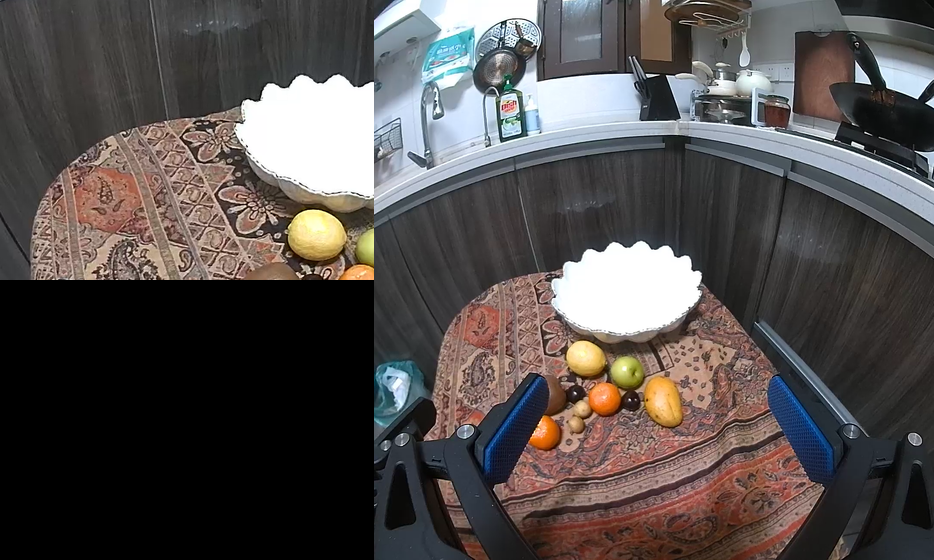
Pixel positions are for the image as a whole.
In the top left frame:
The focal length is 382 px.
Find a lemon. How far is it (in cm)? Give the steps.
Position in the image: (316, 235)
Edges: (288, 226), (345, 245)
Apparent span = √((345 − 288)² + (245 − 226)²) = 60 px
Physical span ≈ 6.4 cm
Distance = focal length × physical span / apparent span = 382 × 6.4 / 60 = 40.7 cm
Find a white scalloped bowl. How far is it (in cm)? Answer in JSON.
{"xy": [341, 149], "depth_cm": 55.6}
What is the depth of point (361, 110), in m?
0.588
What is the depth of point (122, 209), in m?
0.481
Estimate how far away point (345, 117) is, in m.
0.593
